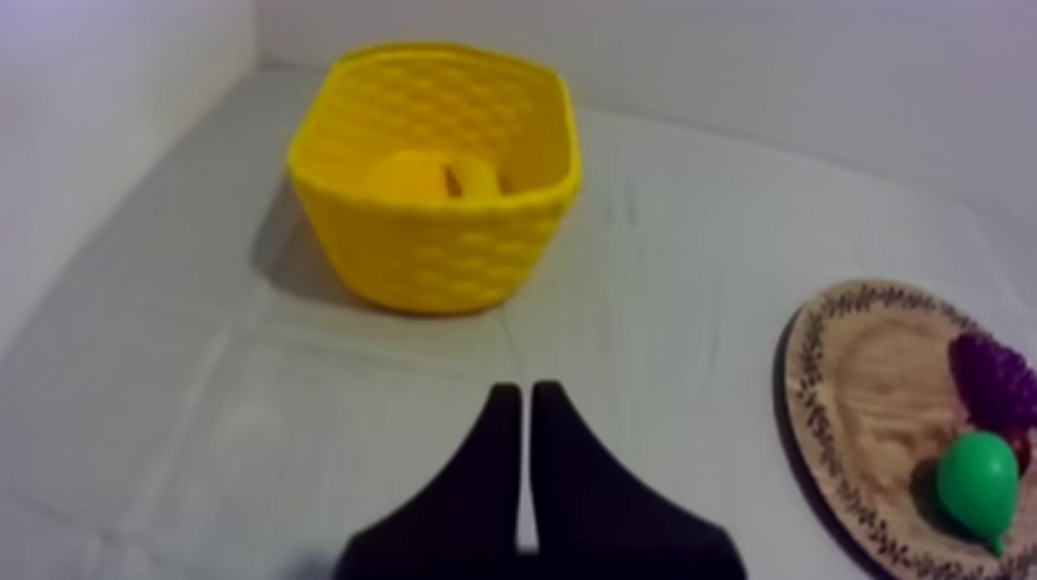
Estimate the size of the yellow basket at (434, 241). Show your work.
Actual size: about 18.3 cm
Opposite edges: (290, 178), (579, 178)
Size in the image = 579 - 290 = 289 px
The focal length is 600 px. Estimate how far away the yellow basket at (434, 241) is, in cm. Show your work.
Distance = focal length * actual size / size in the image = 600 * 18.3 / 289 = 38.0 cm
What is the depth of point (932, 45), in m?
0.569
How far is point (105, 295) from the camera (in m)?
0.412
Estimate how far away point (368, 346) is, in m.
0.416
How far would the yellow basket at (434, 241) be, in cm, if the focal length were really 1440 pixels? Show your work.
Distance = focal length * actual size / size in the image = 1440 * 18.3 / 289 = 91.2 cm
